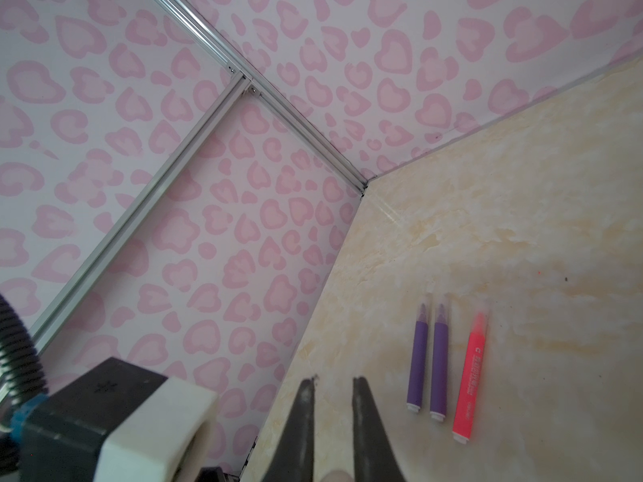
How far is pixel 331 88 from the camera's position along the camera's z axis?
1.980ft

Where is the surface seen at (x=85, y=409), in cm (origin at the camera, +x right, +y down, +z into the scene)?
(-6.9, 4.6, 8.1)

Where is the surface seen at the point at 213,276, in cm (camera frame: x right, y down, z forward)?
(-23.6, 7.3, 59.8)

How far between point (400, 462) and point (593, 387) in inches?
7.58

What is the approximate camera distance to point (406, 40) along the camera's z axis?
17.95 inches

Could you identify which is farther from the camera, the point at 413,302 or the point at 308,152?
the point at 308,152

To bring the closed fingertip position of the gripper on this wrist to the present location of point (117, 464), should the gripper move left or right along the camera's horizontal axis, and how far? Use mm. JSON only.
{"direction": "left", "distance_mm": 58}

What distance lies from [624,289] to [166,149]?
28.11 inches

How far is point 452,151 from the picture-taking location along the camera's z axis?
51.3cm

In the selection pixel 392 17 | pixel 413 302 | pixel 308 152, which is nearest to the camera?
pixel 413 302

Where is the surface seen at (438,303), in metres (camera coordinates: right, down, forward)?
(0.154, 0.077, 0.349)

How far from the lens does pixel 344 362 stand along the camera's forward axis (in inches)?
17.20

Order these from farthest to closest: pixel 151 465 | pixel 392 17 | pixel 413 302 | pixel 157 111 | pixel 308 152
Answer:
1. pixel 308 152
2. pixel 157 111
3. pixel 392 17
4. pixel 413 302
5. pixel 151 465

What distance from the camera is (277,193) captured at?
2.261ft

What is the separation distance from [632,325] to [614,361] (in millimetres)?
31

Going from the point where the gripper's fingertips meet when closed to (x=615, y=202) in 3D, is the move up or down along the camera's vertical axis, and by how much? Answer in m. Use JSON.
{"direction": "up", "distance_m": 0.087}

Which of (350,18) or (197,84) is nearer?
(350,18)

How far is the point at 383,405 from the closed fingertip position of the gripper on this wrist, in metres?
0.30

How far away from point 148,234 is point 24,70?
0.31 m

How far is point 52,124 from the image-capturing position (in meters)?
0.49

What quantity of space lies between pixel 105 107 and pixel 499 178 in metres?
0.70

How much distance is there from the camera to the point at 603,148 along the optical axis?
291 mm

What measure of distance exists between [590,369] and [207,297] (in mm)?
597

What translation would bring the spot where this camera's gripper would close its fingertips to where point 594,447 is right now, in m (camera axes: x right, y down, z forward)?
(0.195, 0.088, 0.092)

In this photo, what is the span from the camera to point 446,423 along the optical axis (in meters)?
0.27

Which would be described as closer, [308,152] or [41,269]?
[41,269]

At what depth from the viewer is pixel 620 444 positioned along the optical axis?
0.583 feet
